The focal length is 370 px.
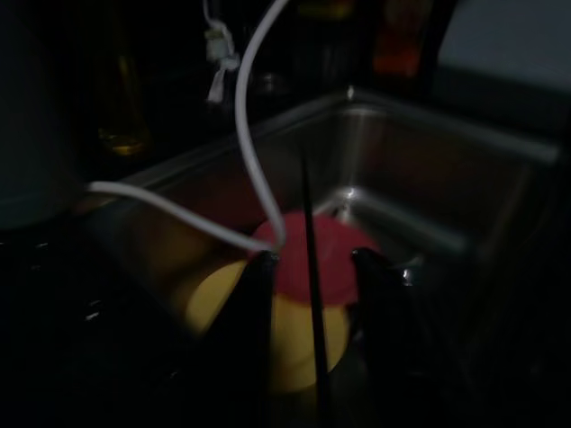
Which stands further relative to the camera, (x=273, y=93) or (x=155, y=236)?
(x=273, y=93)

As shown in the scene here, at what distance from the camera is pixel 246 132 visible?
1.141ft

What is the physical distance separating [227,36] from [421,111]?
327 millimetres

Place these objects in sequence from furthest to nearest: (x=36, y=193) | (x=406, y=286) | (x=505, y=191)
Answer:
(x=505, y=191)
(x=36, y=193)
(x=406, y=286)

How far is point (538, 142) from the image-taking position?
502 mm

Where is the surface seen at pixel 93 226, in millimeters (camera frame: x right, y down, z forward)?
(-190, 12, 365)

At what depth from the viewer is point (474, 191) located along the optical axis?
1.832ft

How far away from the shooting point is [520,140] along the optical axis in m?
0.514

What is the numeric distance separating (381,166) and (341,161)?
7.1cm

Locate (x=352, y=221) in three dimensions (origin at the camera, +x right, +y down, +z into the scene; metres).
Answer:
(0.123, 0.014, 0.677)

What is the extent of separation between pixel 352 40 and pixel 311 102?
0.157 metres

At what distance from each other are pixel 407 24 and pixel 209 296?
1.780ft

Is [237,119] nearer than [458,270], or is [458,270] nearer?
[237,119]

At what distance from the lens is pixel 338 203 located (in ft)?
2.274

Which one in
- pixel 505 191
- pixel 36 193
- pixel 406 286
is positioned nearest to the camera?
pixel 406 286

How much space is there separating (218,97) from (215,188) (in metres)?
0.120

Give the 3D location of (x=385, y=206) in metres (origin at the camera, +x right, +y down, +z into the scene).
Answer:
(0.183, -0.014, 0.671)

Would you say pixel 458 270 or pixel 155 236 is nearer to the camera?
pixel 155 236

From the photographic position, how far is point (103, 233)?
14.18 inches

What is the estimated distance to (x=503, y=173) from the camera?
0.523m

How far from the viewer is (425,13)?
1.992 feet

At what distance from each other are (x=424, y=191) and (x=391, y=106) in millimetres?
158

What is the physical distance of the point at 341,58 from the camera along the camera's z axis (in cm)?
65.0
